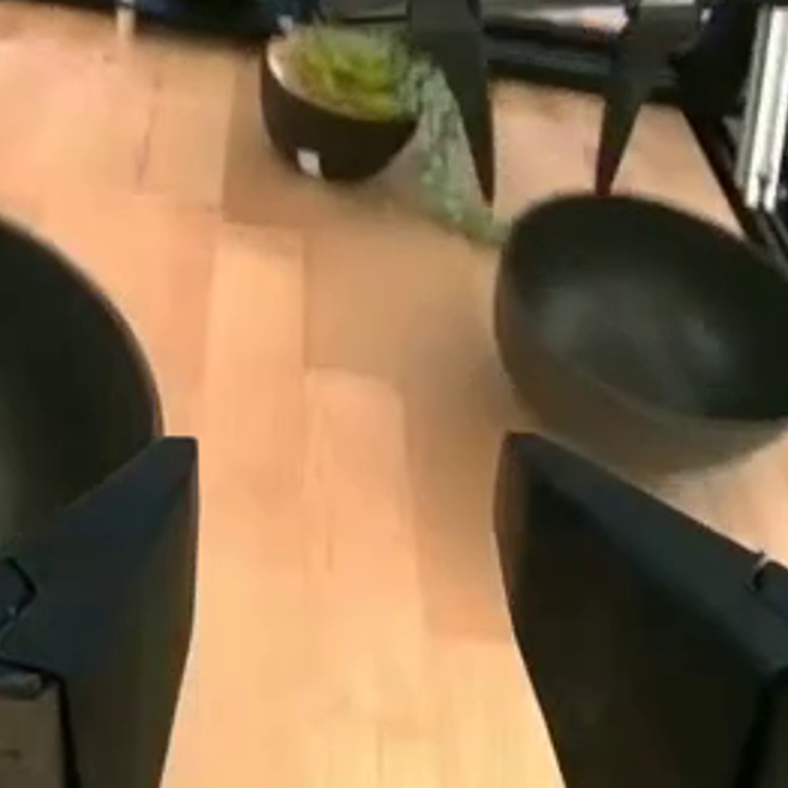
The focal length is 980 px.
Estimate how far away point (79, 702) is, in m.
0.061
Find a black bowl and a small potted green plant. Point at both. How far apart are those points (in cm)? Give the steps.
Black bowl: at (663, 344), depth ≈ 48.5 cm
Small potted green plant: at (338, 112), depth ≈ 53.1 cm
Difference across the image ≈ 20.2 cm
Depth difference = 53.1 − 48.5 = 4.6 cm
Straight-line distance = √(difference across the image² + depth difference²) = √(20.2² + 4.6²) = 20.7 cm
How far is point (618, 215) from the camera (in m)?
0.485
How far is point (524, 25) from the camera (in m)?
0.741
